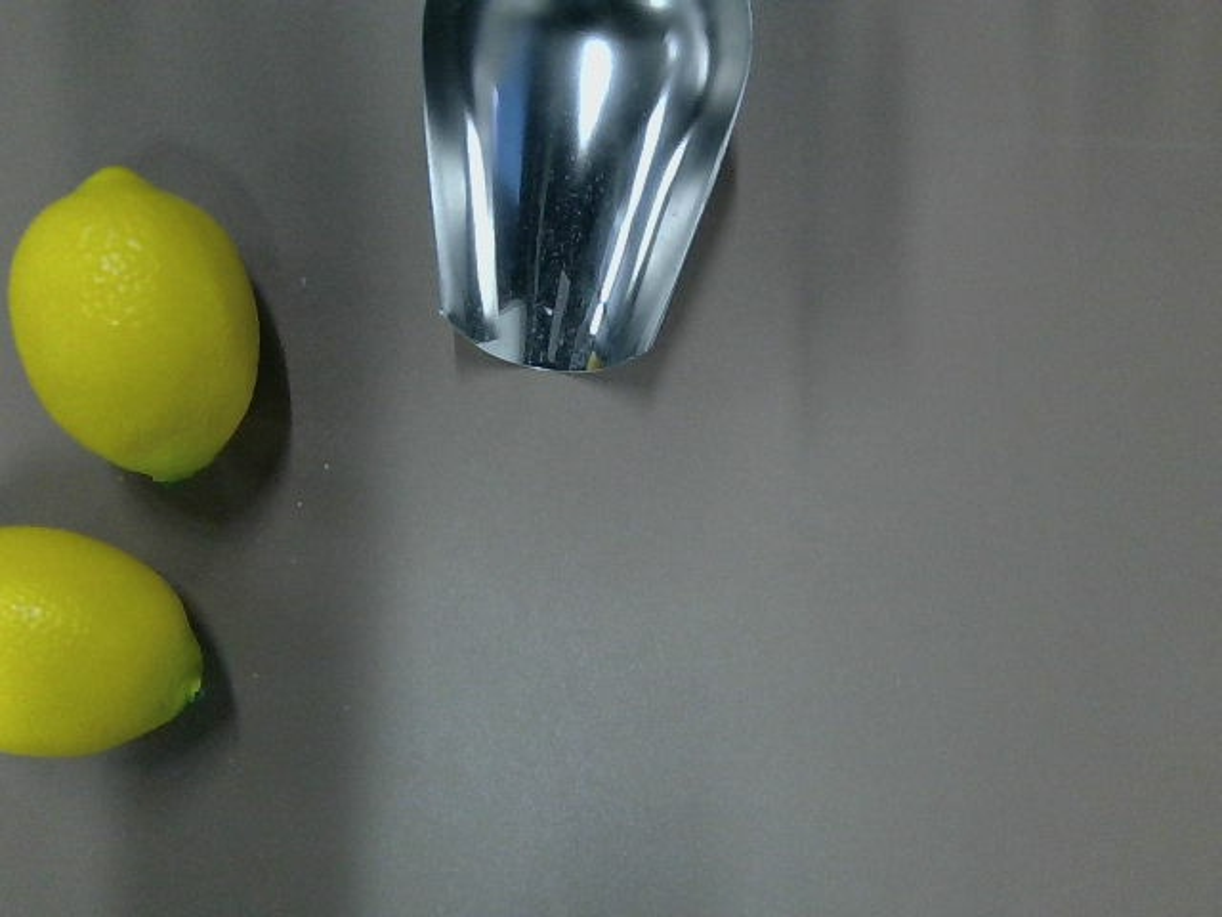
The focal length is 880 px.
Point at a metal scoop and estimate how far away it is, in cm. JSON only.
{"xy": [573, 174], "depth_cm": 27.6}
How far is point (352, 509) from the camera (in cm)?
31.2
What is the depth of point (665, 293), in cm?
28.2
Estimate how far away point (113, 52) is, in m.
0.29
